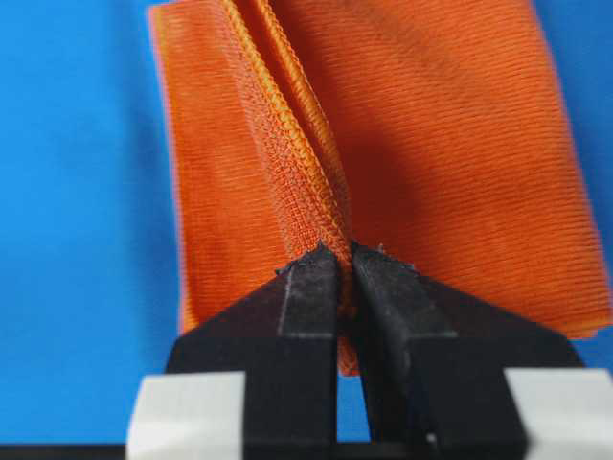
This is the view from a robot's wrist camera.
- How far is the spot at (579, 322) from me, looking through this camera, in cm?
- 19.7 cm
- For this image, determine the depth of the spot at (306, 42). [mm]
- 224 mm
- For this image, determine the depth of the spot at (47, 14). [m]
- 0.259 m
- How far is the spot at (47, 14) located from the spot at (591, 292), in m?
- 0.235 m
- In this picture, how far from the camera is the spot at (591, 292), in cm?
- 19.7 cm
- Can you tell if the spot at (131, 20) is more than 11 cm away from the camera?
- yes
